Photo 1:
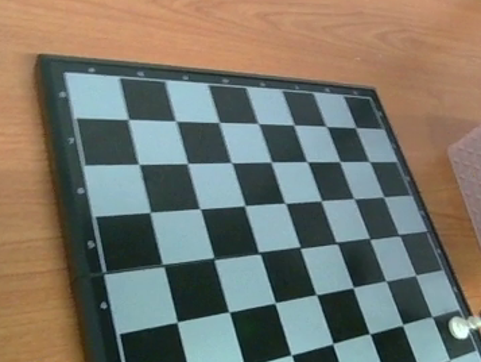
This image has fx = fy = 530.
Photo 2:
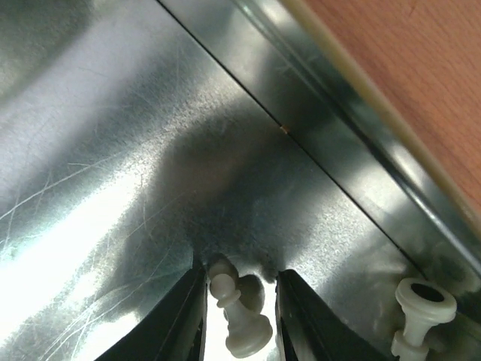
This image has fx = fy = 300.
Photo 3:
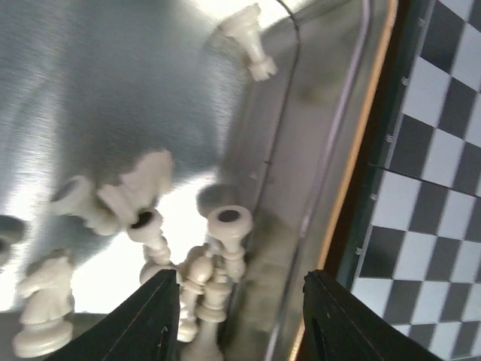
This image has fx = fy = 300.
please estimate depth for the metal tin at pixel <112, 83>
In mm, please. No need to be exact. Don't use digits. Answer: One hundred twelve millimetres
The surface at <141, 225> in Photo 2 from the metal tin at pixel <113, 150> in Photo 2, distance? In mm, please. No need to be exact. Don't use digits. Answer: Twenty-five millimetres
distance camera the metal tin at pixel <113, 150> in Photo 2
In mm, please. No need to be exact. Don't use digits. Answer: Ninety millimetres
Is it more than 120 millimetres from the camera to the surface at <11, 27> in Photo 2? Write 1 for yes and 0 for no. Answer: 0
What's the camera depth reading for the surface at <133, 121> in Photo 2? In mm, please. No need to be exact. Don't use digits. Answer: Ninety millimetres
